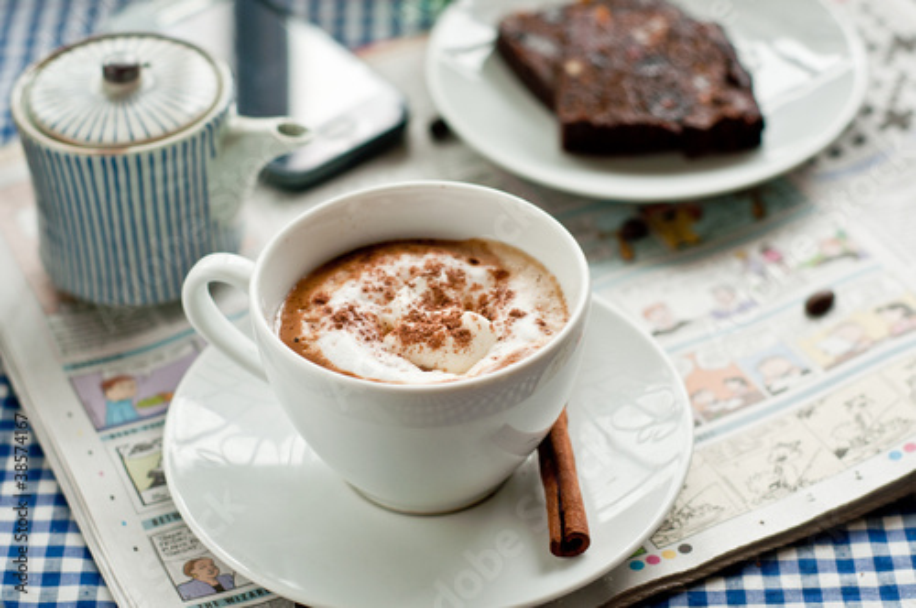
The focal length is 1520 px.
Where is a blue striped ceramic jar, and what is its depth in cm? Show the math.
Location: (136, 163)
Endpoints: (121, 303), (151, 35)
Span in pixels = √((151 − 121)² + (303 − 35)²) = 270 px
Real span ≈ 9.0 cm
Distance = focal length × real span ÷ span in pixels = 1520 × 9.0 ÷ 270 = 50.7 cm
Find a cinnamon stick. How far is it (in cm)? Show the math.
Location: (563, 493)
Endpoints: (563, 411), (570, 555)
Span in pixels = √((570 − 563)² + (555 − 411)²) = 144 px
Real span ≈ 4.0 cm
Distance = focal length × real span ÷ span in pixels = 1520 × 4.0 ÷ 144 = 42.2 cm
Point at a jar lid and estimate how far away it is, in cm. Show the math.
Location: (121, 90)
Endpoints: (24, 103), (218, 77)
Span in pixels = √((218 − 24)² + (103 − 77)²) = 196 px
Real span ≈ 6.5 cm
Distance = focal length × real span ÷ span in pixels = 1520 × 6.5 ÷ 196 = 50.4 cm
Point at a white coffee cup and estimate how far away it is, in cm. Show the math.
Location: (403, 416)
Endpoints: (209, 255), (554, 420)
Span in pixels = √((554 − 209)² + (420 − 255)²) = 382 px
Real span ≈ 10.3 cm
Distance = focal length × real span ÷ span in pixels = 1520 × 10.3 ÷ 382 = 41.0 cm
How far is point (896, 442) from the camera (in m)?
0.471
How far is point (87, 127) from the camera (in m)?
0.493
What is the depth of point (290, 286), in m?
0.440
